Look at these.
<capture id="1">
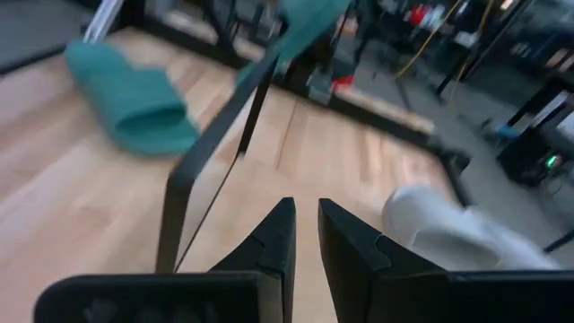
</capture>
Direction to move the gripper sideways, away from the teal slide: right.
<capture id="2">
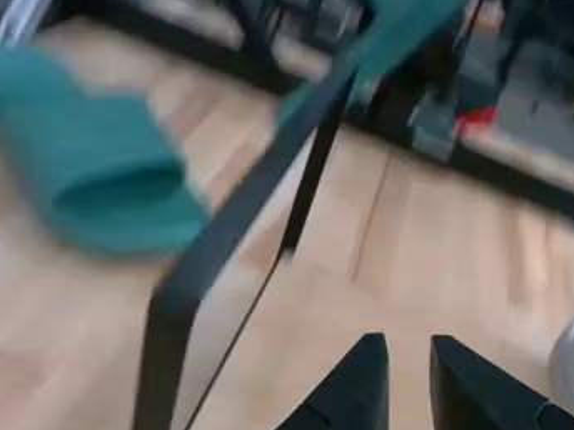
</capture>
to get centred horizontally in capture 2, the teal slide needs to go right.
